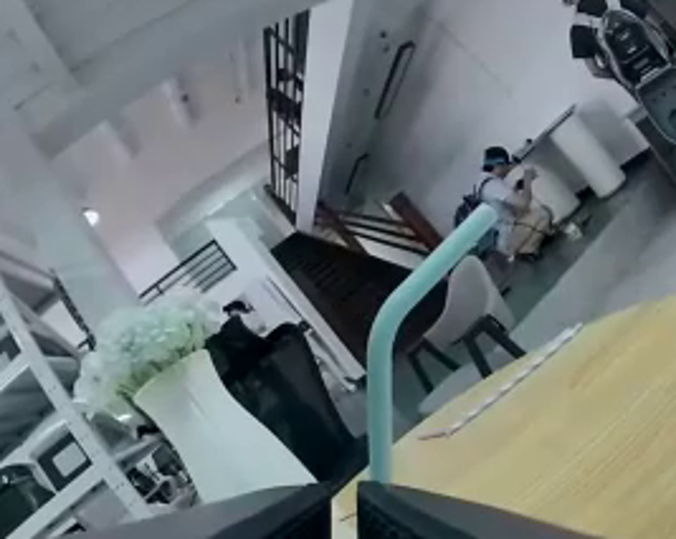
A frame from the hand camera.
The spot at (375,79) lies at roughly 4411 millimeters from the camera.
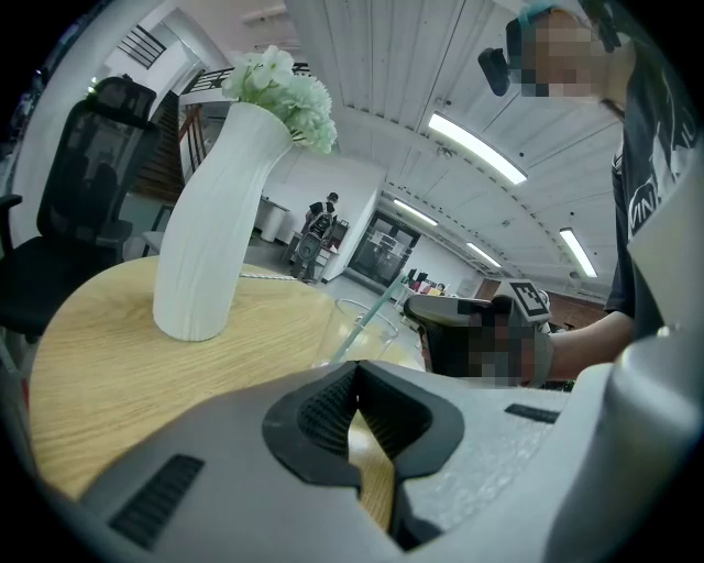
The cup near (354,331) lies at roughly 166 millimeters from the camera.
